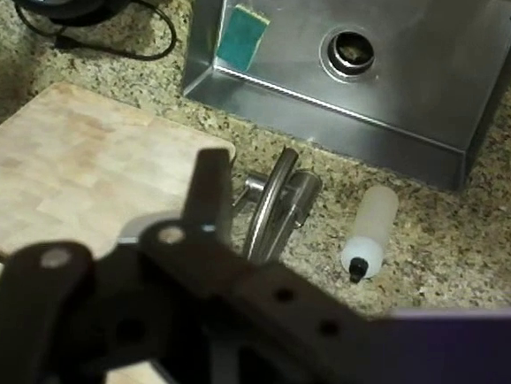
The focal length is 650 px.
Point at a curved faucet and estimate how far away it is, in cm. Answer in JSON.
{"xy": [271, 201], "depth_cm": 79.3}
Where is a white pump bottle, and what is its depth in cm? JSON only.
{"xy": [374, 221], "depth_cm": 103.1}
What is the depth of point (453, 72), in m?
1.125
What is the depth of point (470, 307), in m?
1.045
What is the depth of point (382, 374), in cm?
7.4
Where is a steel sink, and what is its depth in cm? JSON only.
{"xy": [444, 38], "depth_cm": 110.9}
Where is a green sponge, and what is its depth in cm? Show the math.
Position in the image: (244, 38)
Endpoints: (227, 67), (252, 11)
Size in pixels = √((252 - 227)² + (67 - 11)²) = 61 px
Physical size ≈ 12.2 cm
Depth = focal length × physical size / size in pixels = 650 × 12.2 / 61 = 130.0 cm
